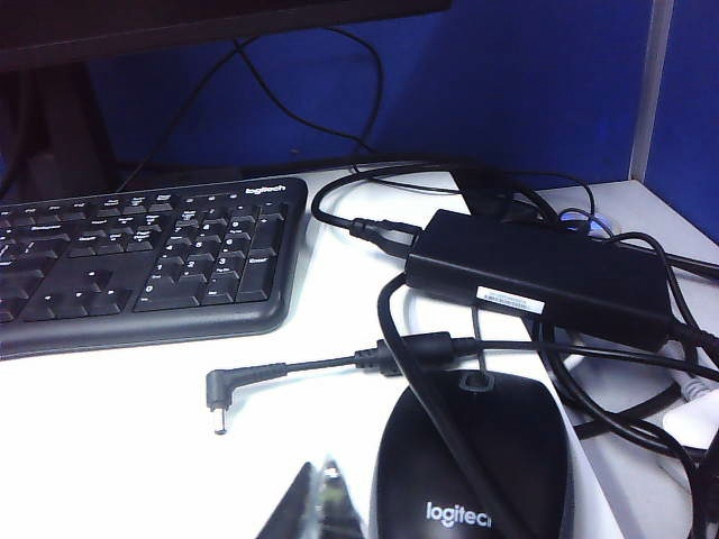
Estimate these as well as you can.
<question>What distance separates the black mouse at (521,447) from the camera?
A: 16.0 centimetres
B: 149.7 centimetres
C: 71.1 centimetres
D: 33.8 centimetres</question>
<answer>A</answer>
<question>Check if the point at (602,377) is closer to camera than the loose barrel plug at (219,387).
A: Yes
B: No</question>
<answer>B</answer>
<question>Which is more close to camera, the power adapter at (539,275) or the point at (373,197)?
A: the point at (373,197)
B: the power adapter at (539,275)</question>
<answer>B</answer>
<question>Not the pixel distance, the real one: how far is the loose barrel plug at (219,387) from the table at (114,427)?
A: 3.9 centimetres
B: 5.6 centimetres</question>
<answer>B</answer>
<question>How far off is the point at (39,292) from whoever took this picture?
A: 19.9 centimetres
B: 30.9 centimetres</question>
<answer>B</answer>
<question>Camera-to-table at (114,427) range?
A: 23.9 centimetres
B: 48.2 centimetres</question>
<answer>A</answer>
